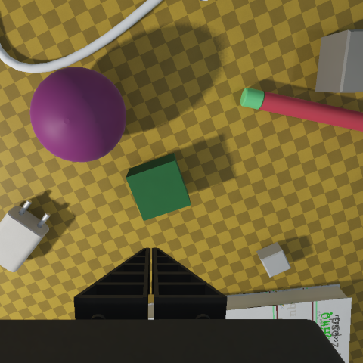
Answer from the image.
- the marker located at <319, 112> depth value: 25.6 centimetres
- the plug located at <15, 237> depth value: 26.5 centimetres
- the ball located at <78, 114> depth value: 19.6 centimetres
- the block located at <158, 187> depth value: 25.2 centimetres
